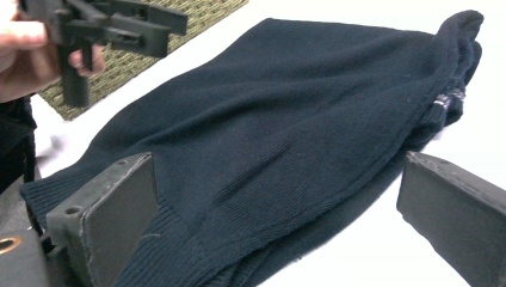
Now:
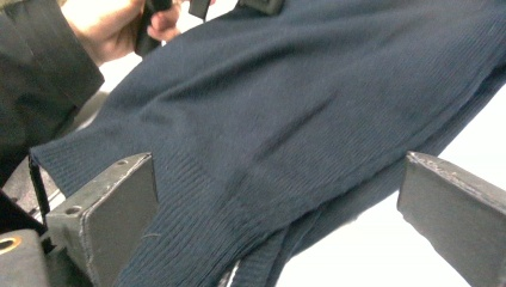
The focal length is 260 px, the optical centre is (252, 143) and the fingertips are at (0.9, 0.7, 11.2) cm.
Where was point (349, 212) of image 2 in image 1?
[294, 252]
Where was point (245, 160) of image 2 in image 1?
[206, 203]
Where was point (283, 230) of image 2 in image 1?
[232, 266]
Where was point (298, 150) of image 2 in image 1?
[253, 195]
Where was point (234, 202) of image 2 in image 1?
[193, 240]
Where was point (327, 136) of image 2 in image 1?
[279, 183]
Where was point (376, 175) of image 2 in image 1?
[318, 219]
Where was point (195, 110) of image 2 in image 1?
[171, 155]
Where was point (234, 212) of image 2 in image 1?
[192, 249]
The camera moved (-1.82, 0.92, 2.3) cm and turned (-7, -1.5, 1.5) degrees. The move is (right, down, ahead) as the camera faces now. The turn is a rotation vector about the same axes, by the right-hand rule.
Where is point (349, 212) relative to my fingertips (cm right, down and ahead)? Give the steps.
Match in image 1: (294, 252)
Lens distortion: small
Without the rotation = (294, 252) rotated by (7, 1.5, -1.5) degrees = (301, 216)
Shift in x = 301 - 349 = -48 px
Pixels from centre = 301 - 252 = 49 px
Depth = (focal length · move right - pixels from centre · move ahead) / shift = (260 · (-1.82) - 49 · 2.3) / (-48) = (-473.2 - 112.7) / (-48) = -585.9 / (-48) = 12.2 cm
Right of the camera = (x - centre x) · depth / focal length = (349 - 252) · 12.2 / 260 = 4.6 cm
Down from the camera = (y - centre y) · depth / focal length = (212 - 143) · 12.2 / 260 = 3.2 cm
Offset = (right, down, depth) - fingertips = (4.6, 3.2, 12.2) - (0.9, 0.7, 11.2) = (3.7, 2.5, 1.0) cm
Between the fingers? no
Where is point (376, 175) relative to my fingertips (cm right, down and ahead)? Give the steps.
Match in image 1: (318, 219)
Lens distortion: small
Without the rotation = (318, 219) rotated by (7, 1.5, -1.5) degrees = (325, 184)
Shift in x = 325 - 376 = -51 px
Pixels from centre = 325 - 252 = 73 px
Depth = (focal length · move right - pixels from centre · move ahead) / shift = (260 · (-1.82) - 73 · 2.3) / (-51) = (-473.2 - 167.9) / (-51) = -641.1 / (-51) = 12.6 cm
Right of the camera = (x - centre x) · depth / focal length = (376 - 252) · 12.6 / 260 = 6.0 cm
Down from the camera = (y - centre y) · depth / focal length = (175 - 143) · 12.6 / 260 = 1.6 cm
Offset = (right, down, depth) - fingertips = (6.0, 1.6, 12.6) - (0.9, 0.7, 11.2) = (5.1, 0.9, 1.4) cm
Between the fingers? no
